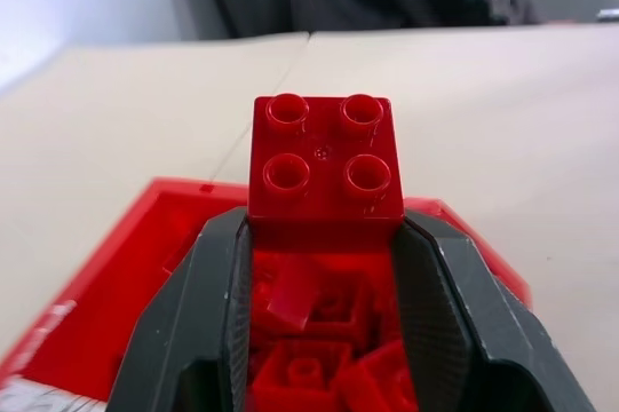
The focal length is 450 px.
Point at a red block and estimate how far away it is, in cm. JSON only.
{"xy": [325, 173], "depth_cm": 9.8}
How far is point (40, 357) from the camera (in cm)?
16.3
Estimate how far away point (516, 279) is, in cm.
19.4
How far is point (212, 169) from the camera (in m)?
0.354
